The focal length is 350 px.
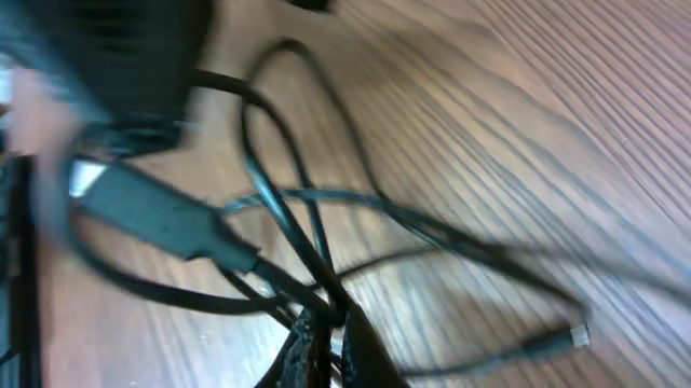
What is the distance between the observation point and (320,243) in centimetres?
23.5

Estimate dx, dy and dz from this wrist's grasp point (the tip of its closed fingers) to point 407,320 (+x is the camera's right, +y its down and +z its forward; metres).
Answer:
(0.037, 0.038, 0.104)

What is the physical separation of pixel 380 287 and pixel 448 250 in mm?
46

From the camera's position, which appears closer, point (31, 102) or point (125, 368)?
point (125, 368)

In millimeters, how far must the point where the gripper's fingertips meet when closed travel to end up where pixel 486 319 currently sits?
119

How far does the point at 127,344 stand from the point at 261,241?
157 millimetres

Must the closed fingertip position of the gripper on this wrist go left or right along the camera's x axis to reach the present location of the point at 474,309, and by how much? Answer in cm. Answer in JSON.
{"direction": "right", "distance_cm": 7.0}

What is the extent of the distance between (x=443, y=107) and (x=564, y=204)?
0.088m

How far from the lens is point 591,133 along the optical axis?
180 millimetres

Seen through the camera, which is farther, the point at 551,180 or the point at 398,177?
the point at 398,177

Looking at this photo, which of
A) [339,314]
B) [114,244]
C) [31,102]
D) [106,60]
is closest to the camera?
[106,60]

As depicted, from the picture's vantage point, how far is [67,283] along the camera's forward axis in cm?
35.2

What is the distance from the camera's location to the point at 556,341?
0.166 meters

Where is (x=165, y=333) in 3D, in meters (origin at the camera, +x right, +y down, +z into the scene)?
(-0.140, 0.113, 0.277)

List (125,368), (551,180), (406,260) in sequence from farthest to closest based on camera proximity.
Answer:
(125,368) > (406,260) > (551,180)

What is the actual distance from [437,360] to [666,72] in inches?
7.31

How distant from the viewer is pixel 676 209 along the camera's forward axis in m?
0.158

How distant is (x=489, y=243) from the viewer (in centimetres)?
18.9

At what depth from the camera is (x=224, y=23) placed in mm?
338

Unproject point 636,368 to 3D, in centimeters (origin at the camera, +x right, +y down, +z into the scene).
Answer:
(12.8, 7.7, 15.2)

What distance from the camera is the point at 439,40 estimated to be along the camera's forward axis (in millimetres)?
231

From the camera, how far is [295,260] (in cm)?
24.0

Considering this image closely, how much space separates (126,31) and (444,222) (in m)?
0.175

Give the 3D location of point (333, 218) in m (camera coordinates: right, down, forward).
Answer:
(-0.006, 0.017, 0.235)

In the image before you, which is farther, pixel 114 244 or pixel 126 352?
pixel 114 244

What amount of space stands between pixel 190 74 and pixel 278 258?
189 millimetres

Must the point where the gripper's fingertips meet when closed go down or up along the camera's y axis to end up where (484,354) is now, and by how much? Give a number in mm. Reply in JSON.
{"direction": "down", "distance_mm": 48}
